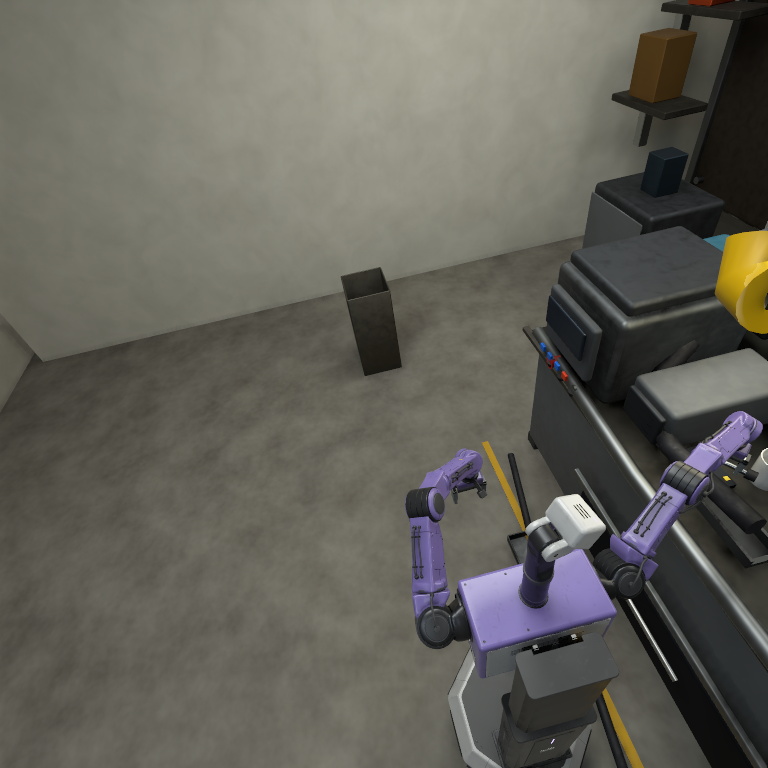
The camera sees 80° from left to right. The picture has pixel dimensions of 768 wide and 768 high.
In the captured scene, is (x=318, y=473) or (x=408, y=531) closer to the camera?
(x=408, y=531)

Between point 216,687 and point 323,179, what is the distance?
3.48m

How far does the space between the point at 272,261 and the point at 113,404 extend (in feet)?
5.86

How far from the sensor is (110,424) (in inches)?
140.25

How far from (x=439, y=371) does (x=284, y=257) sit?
1.79 m

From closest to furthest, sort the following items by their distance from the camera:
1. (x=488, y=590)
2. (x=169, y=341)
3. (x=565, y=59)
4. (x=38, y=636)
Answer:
(x=488, y=590)
(x=38, y=636)
(x=565, y=59)
(x=169, y=341)

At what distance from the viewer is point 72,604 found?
254.5 cm

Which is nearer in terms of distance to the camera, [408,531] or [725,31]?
[408,531]

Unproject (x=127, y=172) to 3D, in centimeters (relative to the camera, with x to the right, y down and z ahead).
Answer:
(-191.3, -157.8, 342.1)

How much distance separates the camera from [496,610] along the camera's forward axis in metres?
1.09

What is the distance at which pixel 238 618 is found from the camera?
2.36m

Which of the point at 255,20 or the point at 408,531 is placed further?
the point at 255,20

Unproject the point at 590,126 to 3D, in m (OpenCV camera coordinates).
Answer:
(1.742, -2.173, 3.869)

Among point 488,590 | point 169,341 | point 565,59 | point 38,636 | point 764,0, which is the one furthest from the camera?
point 169,341

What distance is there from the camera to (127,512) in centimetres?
294.0

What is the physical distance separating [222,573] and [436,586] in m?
1.82

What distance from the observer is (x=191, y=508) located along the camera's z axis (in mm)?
2891

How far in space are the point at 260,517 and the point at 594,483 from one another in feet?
6.14

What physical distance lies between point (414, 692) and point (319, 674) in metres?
0.45

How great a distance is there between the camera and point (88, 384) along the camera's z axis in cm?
397.1

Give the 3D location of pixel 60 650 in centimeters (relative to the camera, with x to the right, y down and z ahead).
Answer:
(-167.5, 138.0, 237.4)

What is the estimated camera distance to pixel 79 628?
2.44 metres

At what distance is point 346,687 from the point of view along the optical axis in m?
2.07
